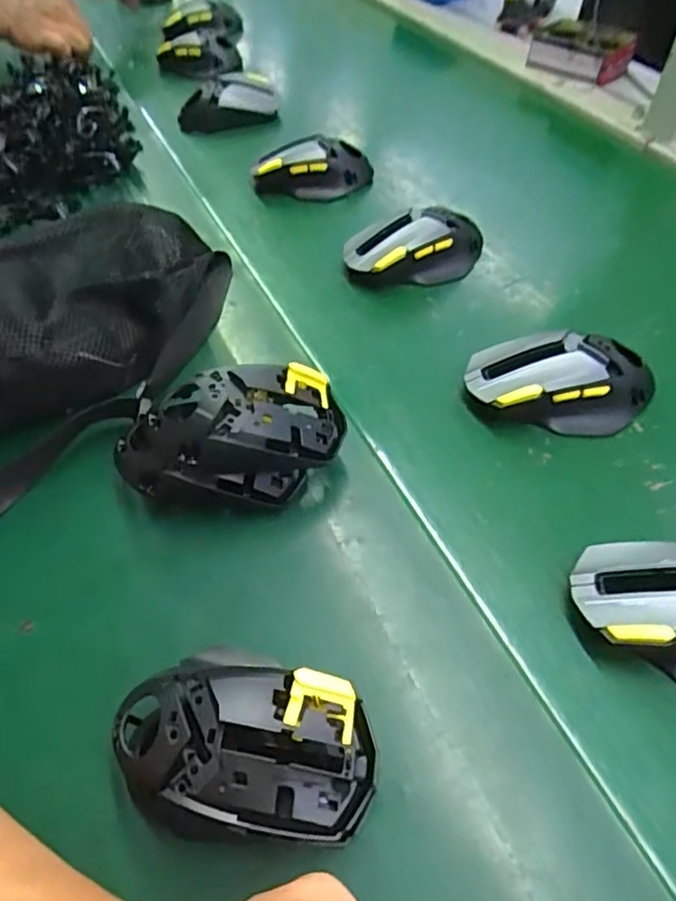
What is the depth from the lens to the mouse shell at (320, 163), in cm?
61.5
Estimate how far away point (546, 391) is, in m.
0.39
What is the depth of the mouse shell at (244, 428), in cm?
38.6
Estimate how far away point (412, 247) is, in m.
0.50
